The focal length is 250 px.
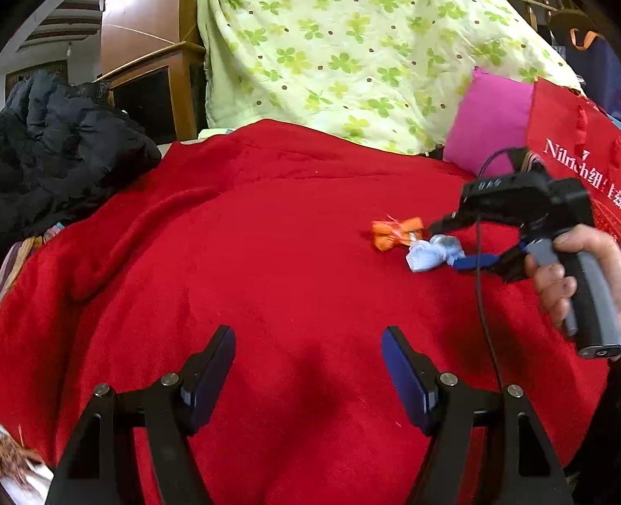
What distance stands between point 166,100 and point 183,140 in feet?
0.59

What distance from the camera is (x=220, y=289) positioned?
258 mm

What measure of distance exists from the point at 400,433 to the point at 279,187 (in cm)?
43.9

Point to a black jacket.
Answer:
(55, 148)

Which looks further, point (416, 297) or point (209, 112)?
point (209, 112)

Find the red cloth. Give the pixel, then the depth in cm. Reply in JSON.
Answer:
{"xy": [267, 270], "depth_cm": 28.3}

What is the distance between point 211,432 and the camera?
0.14 meters

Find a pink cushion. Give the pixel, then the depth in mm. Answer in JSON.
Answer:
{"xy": [491, 123], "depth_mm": 486}

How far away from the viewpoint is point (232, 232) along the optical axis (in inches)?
13.69

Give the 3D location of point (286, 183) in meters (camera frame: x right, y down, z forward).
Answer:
(-0.048, -0.138, 0.486)

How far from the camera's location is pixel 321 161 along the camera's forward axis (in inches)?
22.54

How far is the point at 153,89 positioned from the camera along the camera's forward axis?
0.63 metres

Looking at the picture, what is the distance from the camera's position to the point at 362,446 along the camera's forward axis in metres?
0.14

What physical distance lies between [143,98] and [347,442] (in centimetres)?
109.4

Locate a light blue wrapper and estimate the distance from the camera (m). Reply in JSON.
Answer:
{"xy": [434, 254], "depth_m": 0.270}

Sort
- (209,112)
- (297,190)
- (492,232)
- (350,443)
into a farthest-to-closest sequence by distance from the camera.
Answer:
(209,112)
(297,190)
(492,232)
(350,443)

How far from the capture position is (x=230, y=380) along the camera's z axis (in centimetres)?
17.9

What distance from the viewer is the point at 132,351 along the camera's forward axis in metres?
0.19

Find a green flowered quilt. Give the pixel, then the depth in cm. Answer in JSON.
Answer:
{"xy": [348, 58], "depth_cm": 76.1}

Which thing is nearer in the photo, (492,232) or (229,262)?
(229,262)

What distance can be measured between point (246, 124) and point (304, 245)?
0.80 metres

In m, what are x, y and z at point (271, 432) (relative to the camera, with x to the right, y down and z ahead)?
(-0.029, 0.132, 0.147)

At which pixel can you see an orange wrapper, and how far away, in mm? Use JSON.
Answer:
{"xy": [397, 232], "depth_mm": 313}
